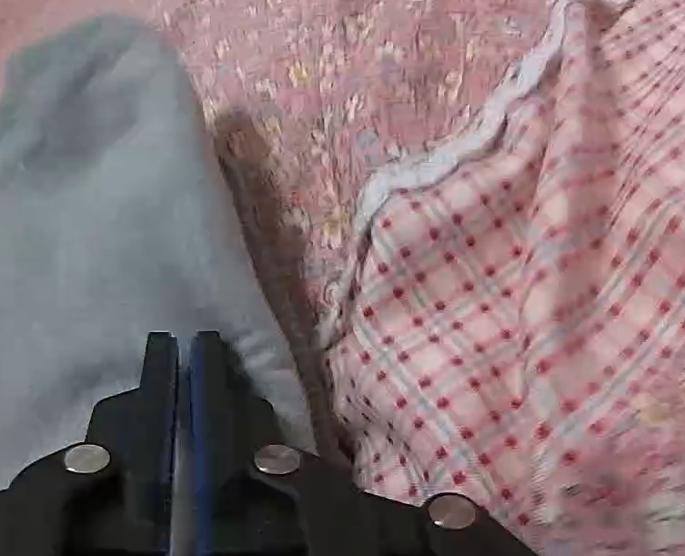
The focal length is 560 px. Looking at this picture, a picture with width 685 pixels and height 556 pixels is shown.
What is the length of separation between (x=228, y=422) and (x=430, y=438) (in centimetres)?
4.9

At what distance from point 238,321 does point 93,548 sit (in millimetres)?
70

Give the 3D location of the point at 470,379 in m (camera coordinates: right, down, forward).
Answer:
(0.029, 0.022, 0.121)

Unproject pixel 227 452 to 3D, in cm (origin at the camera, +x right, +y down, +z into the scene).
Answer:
(-1.6, 2.7, 8.2)

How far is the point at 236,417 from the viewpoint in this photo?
0.297 feet

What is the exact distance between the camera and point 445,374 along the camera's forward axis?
0.405ft

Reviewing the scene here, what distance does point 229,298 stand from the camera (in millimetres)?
130

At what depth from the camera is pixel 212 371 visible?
0.103 metres

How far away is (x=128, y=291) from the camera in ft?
0.463

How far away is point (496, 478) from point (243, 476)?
56mm

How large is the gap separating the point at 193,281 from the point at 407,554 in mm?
89

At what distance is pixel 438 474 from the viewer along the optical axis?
0.373 feet

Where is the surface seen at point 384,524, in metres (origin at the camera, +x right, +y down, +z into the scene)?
(0.008, 0.034, 0.074)

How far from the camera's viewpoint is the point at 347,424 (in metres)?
0.137

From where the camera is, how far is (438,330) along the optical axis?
0.130 metres

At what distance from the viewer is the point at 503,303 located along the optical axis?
128 millimetres
